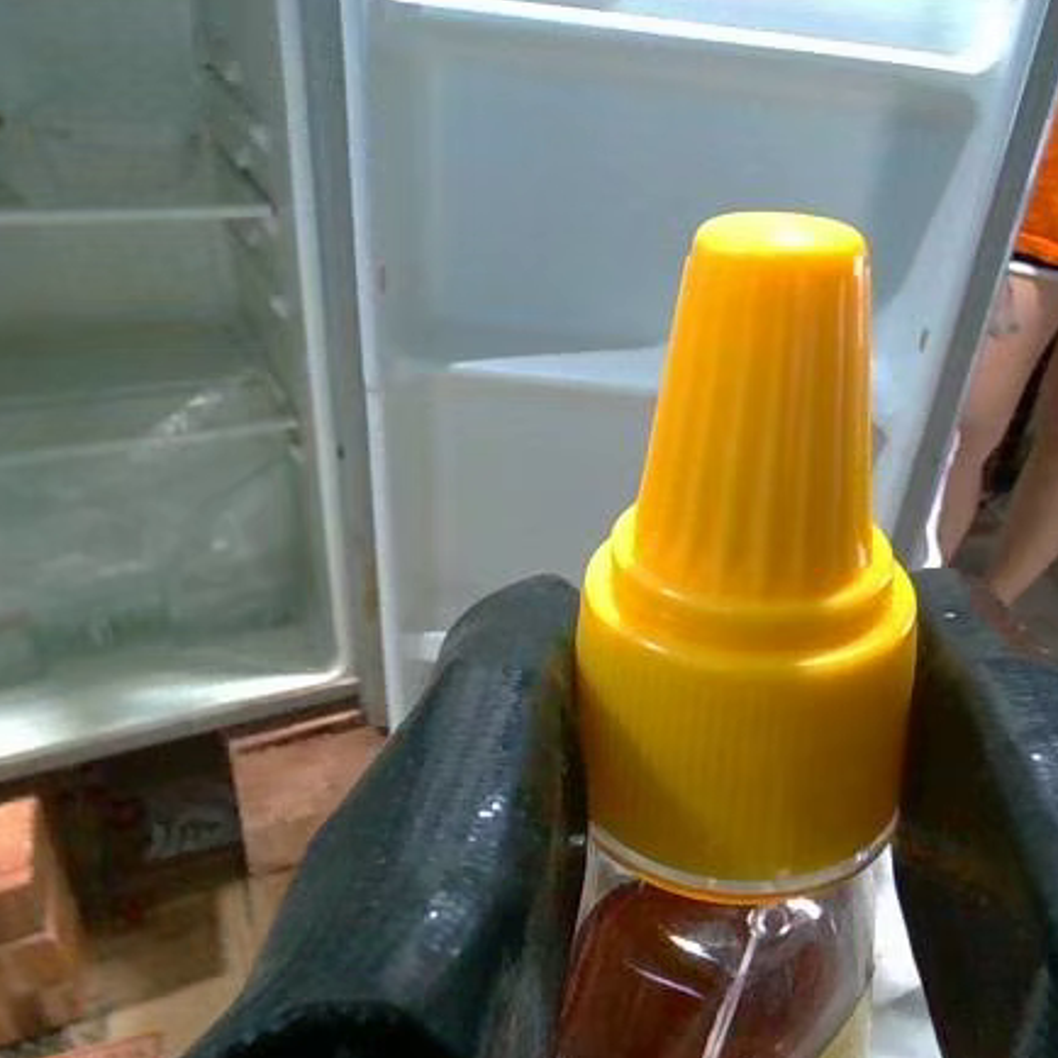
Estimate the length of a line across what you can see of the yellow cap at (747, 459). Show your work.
Physical size ≈ 5.4 cm
Edges: (747, 215), (747, 895)
Size in pixels = 895 - 215 = 680 px
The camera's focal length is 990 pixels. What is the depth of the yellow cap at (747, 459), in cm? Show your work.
Depth = focal length * physical size / size in pixels = 990 * 5.4 / 680 = 7.9 cm
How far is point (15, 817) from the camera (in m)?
0.801
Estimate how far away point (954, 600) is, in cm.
9.0
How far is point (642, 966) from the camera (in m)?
0.090
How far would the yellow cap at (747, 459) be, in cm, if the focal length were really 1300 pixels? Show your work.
Depth = focal length * physical size / size in pixels = 1300 * 5.4 / 680 = 10.3 cm
